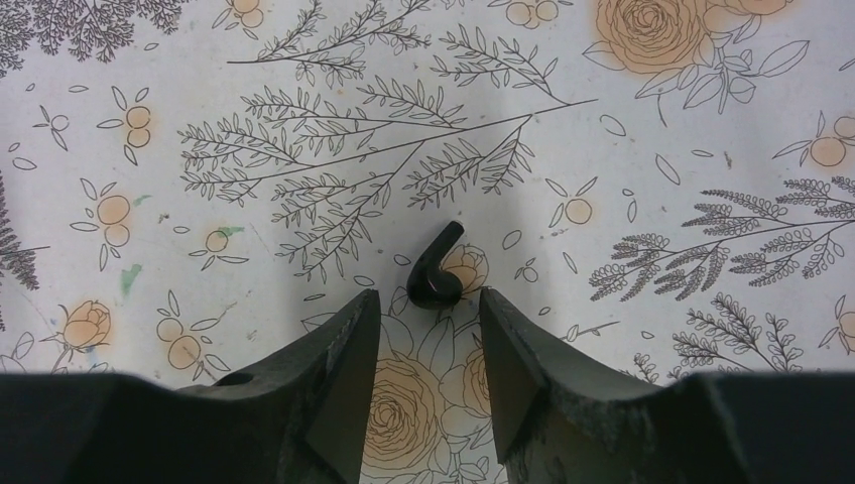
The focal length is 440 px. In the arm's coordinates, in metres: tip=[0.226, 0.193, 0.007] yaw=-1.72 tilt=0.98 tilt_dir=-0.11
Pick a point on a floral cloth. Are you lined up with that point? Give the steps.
Floral cloth: pixel (253, 141)
Going straight down, the gripper lands at: (429, 300)
Gap right in the image ≈ -0.065 m
Gap up in the image ≈ 0.059 m
Image right, in the arm's axes = (cos(yaw), sin(yaw)) = (cos(-1.72), sin(-1.72)) = (-0.149, -0.989)
Image up, in the arm's axes = (-sin(yaw), cos(yaw)) = (0.989, -0.149)
Move = gap right × image right + gap up × image up = -0.065 × (-0.149, -0.989) + 0.059 × (0.989, -0.149) = (0.068, 0.055) m
Goal = tip + move = (0.226, 0.193) + (0.068, 0.055) = (0.294, 0.248) m
Distance to move = √(0.068² + 0.055²) = 0.087 m
Lined up (within 0.02 m)? 0.087 ≥ 0.02, so no
